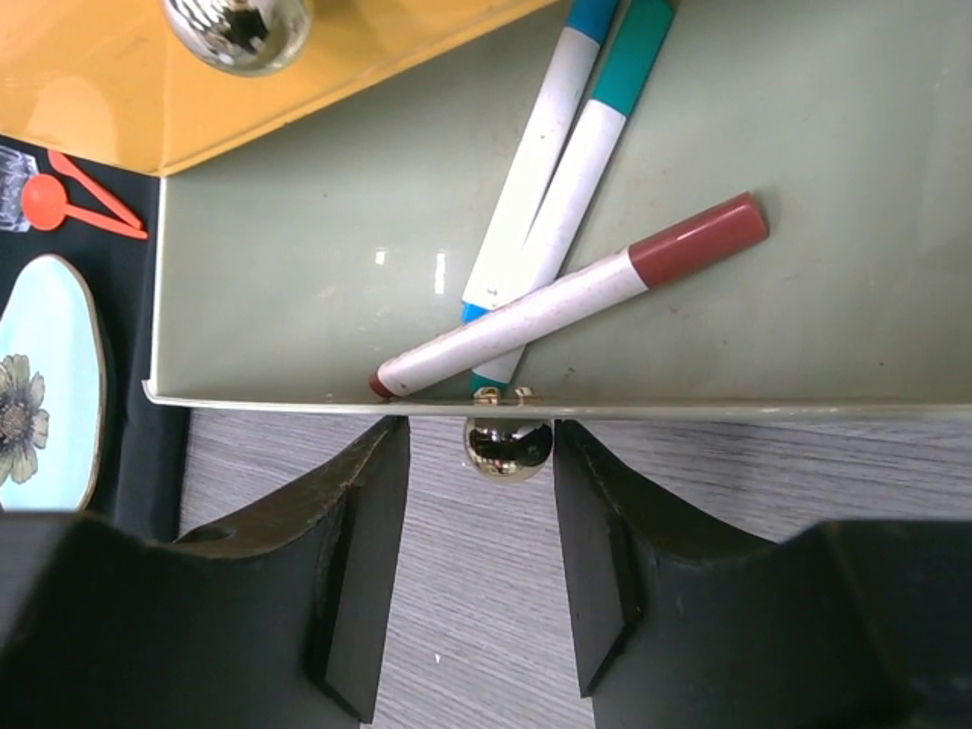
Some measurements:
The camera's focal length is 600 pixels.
**The blue-capped white marker at pixel <574, 76> is where the metal knob at pixel <240, 37> has to end up. Which way does it move, left or right?**
right

**in the image, relative to the pen at pixel <731, 227>, is the blue-capped white marker at pixel <574, 76> left or right?**
left

**With the pen at pixel <731, 227> as the fixed target, is the blue-capped white marker at pixel <574, 76> moved down or up in the image?**
down

**Compared to the pen at pixel <731, 227>, which way vertically is the metal knob at pixel <240, 37> in the image, down or up?**
up

**If the robot picked up the blue-capped white marker at pixel <574, 76> and carried it to the metal knob at pixel <240, 37>, would that object end up farther from the camera or closer to it than where it started?**
closer

**From the camera's point of view, does the metal knob at pixel <240, 37> need to move closer or farther to get to the pen at pixel <731, 227>?**
farther

